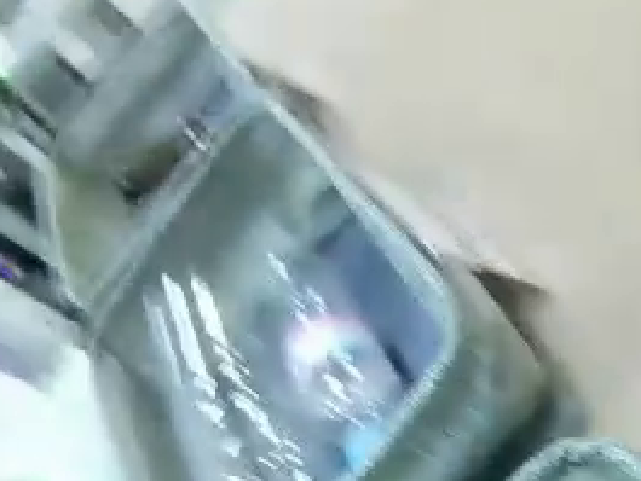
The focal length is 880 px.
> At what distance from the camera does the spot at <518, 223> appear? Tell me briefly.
From the lens, the spot at <518, 223> is about 20.2 inches away.
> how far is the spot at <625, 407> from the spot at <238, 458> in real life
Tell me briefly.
The real-world distance between the spot at <238, 458> and the spot at <625, 407> is approximately 10.4 inches.
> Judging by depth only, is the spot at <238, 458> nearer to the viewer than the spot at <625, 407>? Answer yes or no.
no
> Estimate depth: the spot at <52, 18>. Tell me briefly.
Along the camera's viewing axis, the spot at <52, 18> is 83.5 inches out.
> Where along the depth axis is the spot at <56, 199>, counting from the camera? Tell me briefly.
Relative to the camera, the spot at <56, 199> sits at a depth of 32.0 inches.
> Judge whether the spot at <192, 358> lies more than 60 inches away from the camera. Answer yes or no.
no
